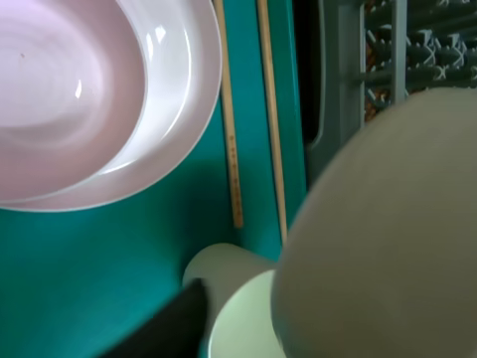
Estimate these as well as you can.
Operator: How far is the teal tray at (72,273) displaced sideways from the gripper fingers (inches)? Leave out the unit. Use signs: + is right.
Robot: -5.3
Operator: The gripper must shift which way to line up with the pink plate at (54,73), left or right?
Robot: left
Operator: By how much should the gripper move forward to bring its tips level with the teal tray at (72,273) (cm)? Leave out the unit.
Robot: 8.7
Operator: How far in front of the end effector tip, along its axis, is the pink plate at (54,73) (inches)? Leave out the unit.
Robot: 4.8
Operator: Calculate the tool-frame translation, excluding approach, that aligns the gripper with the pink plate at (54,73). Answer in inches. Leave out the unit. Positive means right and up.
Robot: (-5.1, 1.8)
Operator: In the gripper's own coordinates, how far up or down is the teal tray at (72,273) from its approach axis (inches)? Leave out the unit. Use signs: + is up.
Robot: -2.9
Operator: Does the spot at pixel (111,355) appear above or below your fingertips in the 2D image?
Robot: below
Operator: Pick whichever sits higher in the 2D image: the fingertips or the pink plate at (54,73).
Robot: the pink plate at (54,73)
